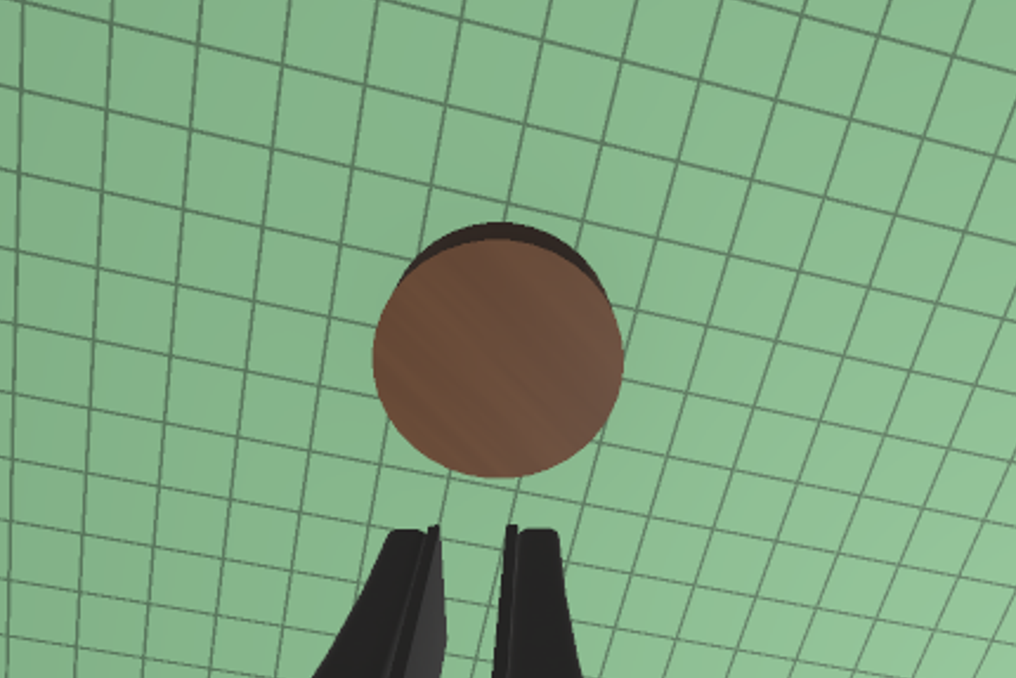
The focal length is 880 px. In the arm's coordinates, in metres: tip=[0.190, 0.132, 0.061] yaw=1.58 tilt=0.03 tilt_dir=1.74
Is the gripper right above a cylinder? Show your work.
Cylinder: at (499, 353)
Going straight down, the gripper lands at: (491, 395)
Error right in the picture: about 0.001 m
Error up in the picture: about 0.009 m
Picture right, in the arm's axes = (cos(yaw), sin(yaw)) = (cos(1.58), sin(1.58)) = (-0.009, 1.000)
Picture up, in the arm's axes = (-sin(yaw), cos(yaw)) = (-1.000, -0.009)
Move = error right * picture right + error up * picture up = 0.001 * (-0.009, 1.000) + 0.009 * (-1.000, -0.009) = (-0.009, 0.001) m
Goal = tip + move = (0.190, 0.132) + (-0.009, 0.001) = (0.181, 0.133) m
Distance to move = sqrt((-0.009)^2 + 0.001^2) = 0.009 m
Lined up (within 0.02 m)? 0.009 < 0.02, so yes
